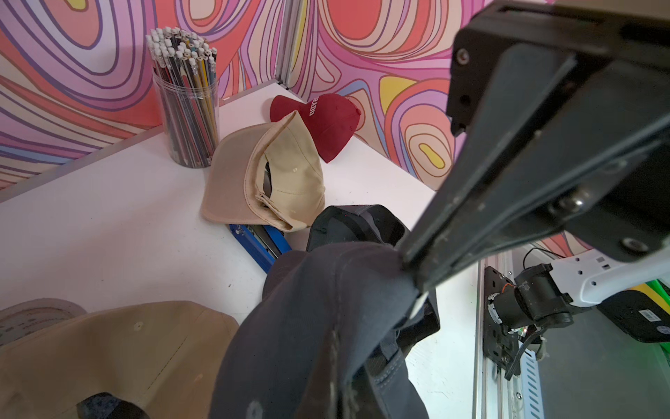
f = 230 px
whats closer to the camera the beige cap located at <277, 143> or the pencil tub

The pencil tub, I think.

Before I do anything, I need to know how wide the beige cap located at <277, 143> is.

Just about 20.3cm.

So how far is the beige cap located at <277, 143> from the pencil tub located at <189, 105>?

13.9cm

